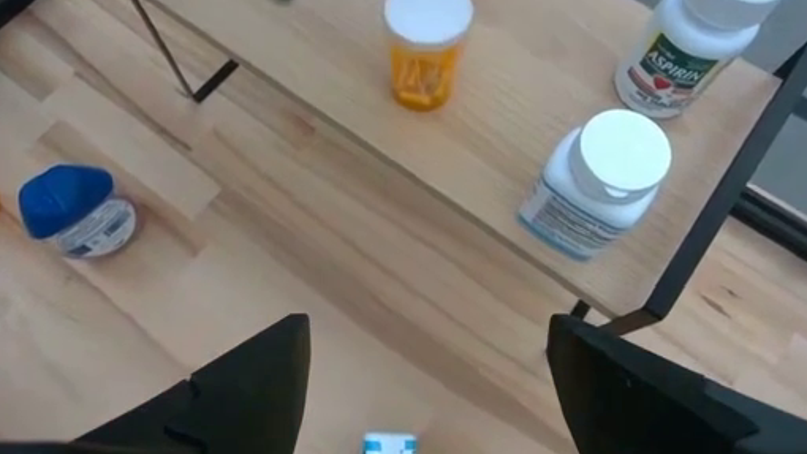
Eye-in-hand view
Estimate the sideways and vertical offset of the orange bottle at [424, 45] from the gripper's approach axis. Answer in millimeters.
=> 9 to the right and 60 up
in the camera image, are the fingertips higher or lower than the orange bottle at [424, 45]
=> Lower
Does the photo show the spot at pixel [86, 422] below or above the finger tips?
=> Below
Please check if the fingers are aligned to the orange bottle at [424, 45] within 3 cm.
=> No
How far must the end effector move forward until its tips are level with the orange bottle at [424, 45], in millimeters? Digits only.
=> 181
